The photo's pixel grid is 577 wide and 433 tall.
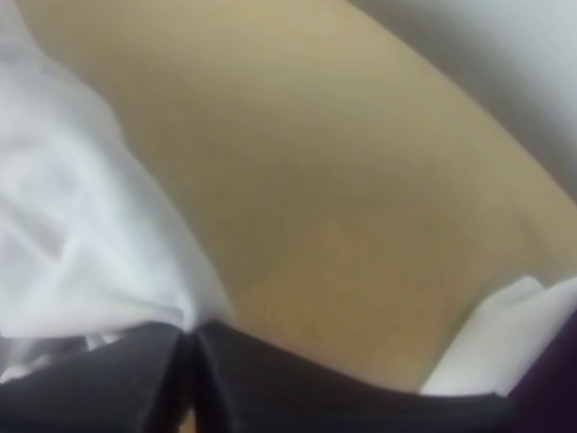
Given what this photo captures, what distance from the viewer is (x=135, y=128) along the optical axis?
0.168 m

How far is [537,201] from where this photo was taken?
21.6cm

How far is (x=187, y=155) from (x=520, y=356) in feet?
0.497

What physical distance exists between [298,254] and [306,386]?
0.113 meters

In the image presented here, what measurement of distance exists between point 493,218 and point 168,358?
0.178m

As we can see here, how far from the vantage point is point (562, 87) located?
0.369m

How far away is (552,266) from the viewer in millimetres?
208

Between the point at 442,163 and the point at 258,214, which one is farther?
the point at 442,163

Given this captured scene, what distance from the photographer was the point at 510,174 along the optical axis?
0.706 feet

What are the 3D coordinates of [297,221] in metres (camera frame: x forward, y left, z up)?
(0.175, -0.003, -0.002)

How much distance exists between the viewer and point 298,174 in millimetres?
181

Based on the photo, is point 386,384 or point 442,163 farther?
point 442,163

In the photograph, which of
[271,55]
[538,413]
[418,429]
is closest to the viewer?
[418,429]

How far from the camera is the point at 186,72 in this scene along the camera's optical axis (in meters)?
0.181

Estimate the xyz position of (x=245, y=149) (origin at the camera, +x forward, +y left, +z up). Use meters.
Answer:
(0.178, 0.017, 0.026)

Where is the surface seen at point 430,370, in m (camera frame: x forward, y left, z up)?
(0.174, -0.060, -0.062)

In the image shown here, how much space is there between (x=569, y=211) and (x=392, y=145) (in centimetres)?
11.9

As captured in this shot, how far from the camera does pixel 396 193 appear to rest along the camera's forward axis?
0.191 meters

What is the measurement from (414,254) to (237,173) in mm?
80

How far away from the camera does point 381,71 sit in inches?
8.24

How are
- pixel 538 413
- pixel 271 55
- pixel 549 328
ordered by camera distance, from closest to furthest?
pixel 538 413 < pixel 549 328 < pixel 271 55

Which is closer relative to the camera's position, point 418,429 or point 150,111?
point 418,429

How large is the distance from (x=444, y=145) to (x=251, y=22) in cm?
10.5
